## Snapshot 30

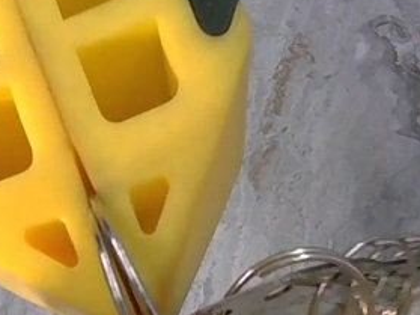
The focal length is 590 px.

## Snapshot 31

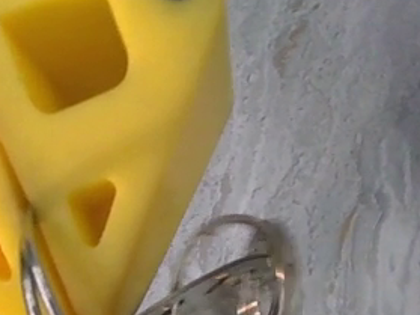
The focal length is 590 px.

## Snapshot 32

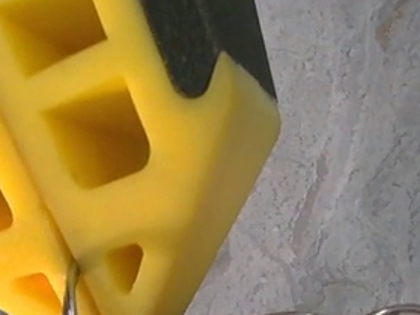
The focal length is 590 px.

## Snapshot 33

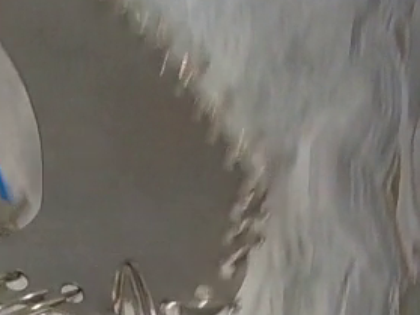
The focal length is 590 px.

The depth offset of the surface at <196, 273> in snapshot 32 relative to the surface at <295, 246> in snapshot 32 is -17.9 cm.
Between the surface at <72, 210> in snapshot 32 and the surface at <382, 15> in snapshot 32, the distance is 25.3 cm.
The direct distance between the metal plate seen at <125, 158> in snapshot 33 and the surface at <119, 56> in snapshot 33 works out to 3.5 cm.
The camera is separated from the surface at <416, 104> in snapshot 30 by 35.2 cm.
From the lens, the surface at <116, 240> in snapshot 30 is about 6.7 cm away.
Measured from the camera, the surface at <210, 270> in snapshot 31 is 25.3 cm away.
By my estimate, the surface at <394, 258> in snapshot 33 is 19.9 cm from the camera.
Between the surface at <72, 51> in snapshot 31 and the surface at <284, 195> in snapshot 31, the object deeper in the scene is the surface at <284, 195> in snapshot 31.
